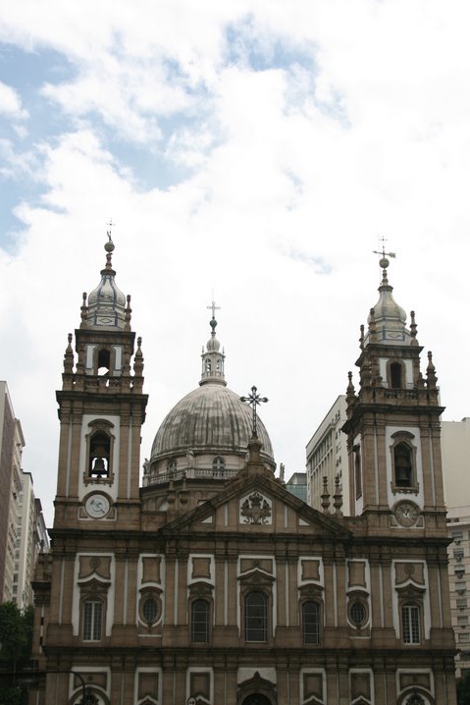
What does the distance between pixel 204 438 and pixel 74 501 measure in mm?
19518

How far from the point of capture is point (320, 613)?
56737mm

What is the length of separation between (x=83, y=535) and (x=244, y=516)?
27.9ft

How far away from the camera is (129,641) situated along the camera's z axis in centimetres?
5451

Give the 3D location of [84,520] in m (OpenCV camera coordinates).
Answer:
(-7.82, 8.78, 57.13)

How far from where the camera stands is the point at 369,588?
57.7m

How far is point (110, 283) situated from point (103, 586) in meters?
19.4

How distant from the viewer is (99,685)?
53.8m

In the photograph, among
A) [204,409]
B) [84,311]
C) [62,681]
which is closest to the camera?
[62,681]

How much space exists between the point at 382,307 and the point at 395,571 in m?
16.6

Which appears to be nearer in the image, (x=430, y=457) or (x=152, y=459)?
(x=430, y=457)

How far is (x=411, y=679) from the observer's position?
56.1 metres

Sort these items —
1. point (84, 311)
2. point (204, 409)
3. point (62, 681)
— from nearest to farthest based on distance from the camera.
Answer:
point (62, 681) → point (84, 311) → point (204, 409)

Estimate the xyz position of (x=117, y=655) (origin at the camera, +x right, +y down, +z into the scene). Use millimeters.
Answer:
(-5849, 15034, 54188)

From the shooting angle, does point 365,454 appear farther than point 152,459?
No

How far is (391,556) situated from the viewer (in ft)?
192

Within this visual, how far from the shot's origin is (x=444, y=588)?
58.0 metres

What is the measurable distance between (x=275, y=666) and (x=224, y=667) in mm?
2650

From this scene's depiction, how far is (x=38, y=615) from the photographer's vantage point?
6701 centimetres

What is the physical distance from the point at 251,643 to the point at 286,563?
178 inches

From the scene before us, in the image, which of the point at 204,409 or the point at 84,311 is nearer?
the point at 84,311

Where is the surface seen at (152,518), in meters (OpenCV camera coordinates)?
(-4.33, 8.74, 57.53)

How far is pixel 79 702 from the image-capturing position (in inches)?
2113
